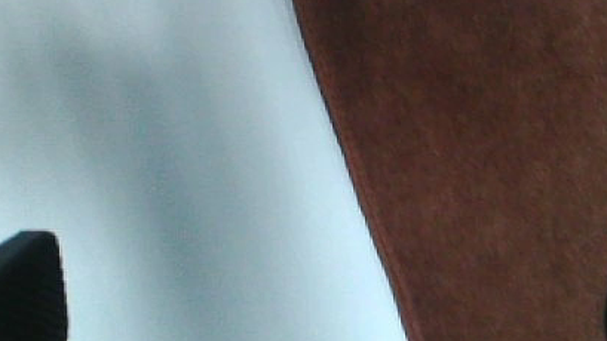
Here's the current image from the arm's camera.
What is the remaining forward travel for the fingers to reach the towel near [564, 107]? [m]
0.098 m
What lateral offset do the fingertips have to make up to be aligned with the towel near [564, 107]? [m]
0.068 m right
